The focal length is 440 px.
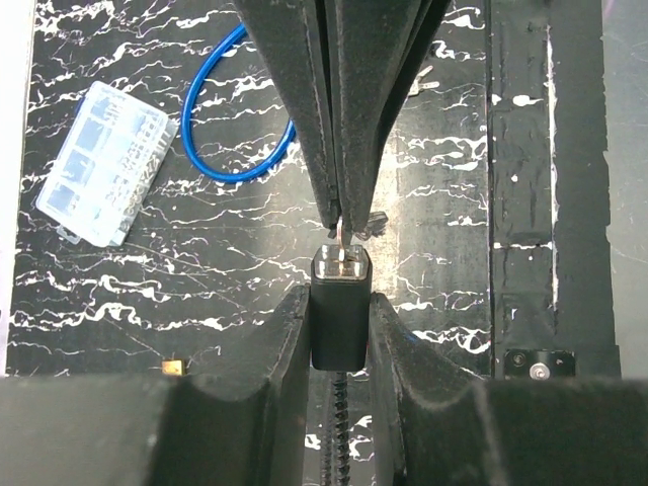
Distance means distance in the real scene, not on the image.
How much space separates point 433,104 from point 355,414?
1.235 ft

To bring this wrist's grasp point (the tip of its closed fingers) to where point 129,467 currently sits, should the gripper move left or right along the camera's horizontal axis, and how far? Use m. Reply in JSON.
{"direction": "left", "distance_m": 0.020}

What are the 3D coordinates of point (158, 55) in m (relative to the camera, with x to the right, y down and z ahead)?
(-0.242, -0.275, 0.652)

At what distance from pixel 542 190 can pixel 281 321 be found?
0.44 meters

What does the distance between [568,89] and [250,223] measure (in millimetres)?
407

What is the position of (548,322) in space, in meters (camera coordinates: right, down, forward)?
(0.240, 0.085, 0.454)

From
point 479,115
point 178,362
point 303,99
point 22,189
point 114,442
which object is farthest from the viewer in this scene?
point 22,189

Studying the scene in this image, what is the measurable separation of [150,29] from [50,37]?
19.5 cm

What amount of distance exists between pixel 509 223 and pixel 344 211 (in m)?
0.41

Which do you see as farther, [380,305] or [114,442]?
[380,305]

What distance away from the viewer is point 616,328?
0.43 m

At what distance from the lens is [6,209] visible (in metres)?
0.70

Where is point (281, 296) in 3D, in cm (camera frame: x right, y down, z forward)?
(-5.2, 6.7, 55.2)

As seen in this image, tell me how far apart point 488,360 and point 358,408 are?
158 mm

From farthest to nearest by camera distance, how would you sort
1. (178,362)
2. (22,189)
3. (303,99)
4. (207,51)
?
(22,189), (207,51), (178,362), (303,99)

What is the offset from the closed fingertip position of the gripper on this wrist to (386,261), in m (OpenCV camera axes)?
(0.069, 0.003, 0.366)

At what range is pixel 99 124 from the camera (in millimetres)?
623

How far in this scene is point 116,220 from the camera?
60.8 cm

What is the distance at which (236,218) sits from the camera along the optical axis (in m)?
0.58

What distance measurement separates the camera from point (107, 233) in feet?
2.00

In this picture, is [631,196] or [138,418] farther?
[631,196]

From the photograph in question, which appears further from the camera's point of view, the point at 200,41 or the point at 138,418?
the point at 200,41

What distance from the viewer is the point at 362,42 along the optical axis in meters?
0.09

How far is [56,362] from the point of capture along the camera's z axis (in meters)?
0.65

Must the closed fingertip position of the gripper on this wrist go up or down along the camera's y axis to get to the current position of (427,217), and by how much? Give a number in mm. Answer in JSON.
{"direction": "up", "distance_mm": 49}

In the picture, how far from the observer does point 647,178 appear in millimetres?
437

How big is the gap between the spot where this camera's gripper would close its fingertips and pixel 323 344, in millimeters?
23
